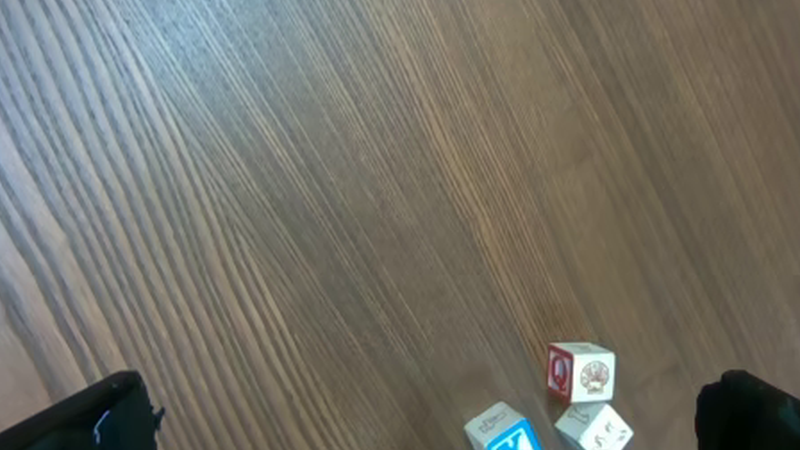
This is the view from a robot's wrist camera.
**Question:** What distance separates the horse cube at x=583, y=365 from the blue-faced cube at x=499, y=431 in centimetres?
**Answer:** 6.4

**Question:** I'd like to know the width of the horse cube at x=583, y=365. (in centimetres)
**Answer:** 3.9

